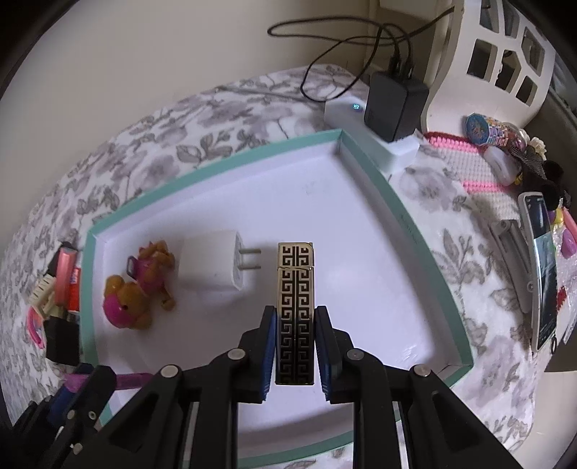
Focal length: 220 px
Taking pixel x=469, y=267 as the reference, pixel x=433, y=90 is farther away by 3.0 centimeters.
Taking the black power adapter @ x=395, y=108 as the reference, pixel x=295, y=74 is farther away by 16.5 centimeters.
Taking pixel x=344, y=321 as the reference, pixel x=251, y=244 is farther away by 2.8 centimeters.
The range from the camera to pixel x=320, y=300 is 15.6 centimeters.
